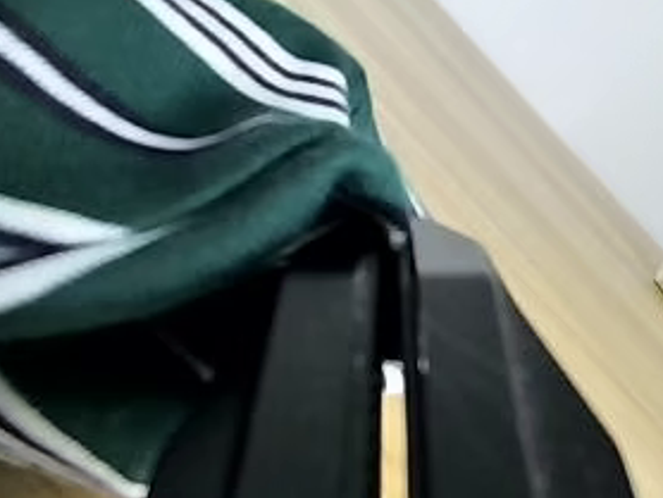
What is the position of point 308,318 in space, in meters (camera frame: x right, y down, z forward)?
(-0.002, 0.007, 0.070)

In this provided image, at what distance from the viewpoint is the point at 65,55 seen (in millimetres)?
80

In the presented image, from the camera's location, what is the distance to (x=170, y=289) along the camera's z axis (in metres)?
0.07

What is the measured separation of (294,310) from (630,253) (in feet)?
1.94

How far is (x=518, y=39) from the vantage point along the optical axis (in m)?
0.59

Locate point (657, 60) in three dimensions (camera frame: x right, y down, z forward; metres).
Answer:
(0.263, -0.153, 0.578)

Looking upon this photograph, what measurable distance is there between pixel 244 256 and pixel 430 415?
25 mm

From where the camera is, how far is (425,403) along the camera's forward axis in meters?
0.06

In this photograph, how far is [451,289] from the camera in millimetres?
72

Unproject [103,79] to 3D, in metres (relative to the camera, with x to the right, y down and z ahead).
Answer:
(-0.027, -0.020, 0.083)

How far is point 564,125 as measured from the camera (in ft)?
2.02

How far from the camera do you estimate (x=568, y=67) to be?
0.59m

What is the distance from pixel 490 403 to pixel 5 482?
77mm

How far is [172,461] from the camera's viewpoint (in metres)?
0.06

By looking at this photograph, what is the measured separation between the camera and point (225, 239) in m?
0.07
